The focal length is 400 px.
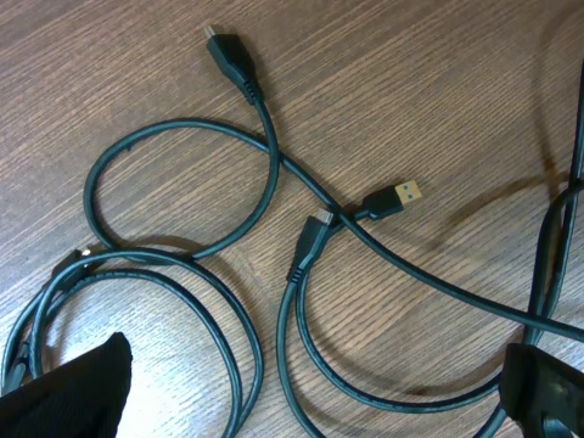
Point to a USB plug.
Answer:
[393, 198]

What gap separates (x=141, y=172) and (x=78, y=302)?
86 mm

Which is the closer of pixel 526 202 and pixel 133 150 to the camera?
pixel 526 202

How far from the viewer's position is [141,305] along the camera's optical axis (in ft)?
0.787

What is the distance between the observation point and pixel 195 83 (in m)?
0.244

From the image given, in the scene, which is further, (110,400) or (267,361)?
(267,361)

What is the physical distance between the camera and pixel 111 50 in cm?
25.1

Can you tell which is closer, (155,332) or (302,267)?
(302,267)

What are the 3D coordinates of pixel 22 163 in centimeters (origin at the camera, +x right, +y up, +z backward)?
(-16.4, 3.4, -25.3)

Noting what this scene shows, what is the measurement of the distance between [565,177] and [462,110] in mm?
72

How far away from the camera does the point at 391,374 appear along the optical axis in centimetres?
22.3

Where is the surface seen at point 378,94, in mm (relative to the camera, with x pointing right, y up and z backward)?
(52, 75, -232)

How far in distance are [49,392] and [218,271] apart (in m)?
0.165

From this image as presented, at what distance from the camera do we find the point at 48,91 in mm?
254

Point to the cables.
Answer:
(312,243)

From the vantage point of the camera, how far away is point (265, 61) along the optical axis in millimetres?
241

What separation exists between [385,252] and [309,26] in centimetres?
14.4

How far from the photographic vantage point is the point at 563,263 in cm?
21.2

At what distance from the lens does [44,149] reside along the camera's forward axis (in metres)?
0.252
